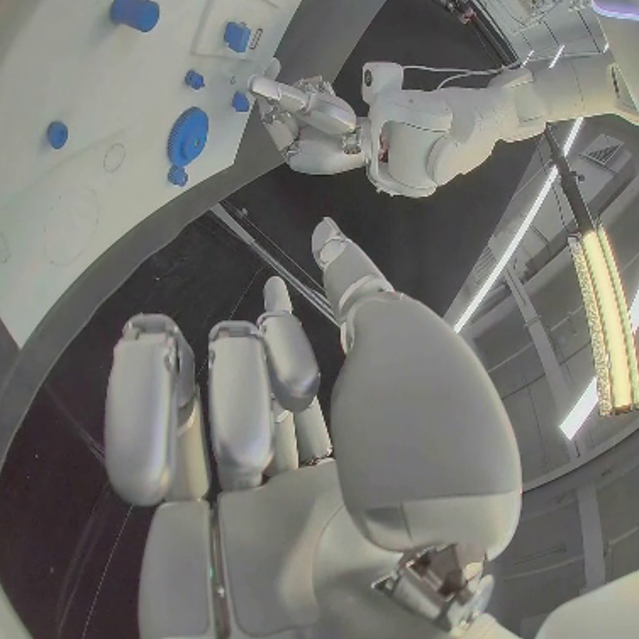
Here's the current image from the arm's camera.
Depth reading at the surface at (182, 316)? The surface at (182, 316) sits about 0.767 m away.
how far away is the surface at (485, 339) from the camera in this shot The depth is 2.424 m.
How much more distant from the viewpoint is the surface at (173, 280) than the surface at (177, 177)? 0.550 m more distance.
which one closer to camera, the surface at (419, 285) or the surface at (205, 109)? The surface at (205, 109) sits closer.
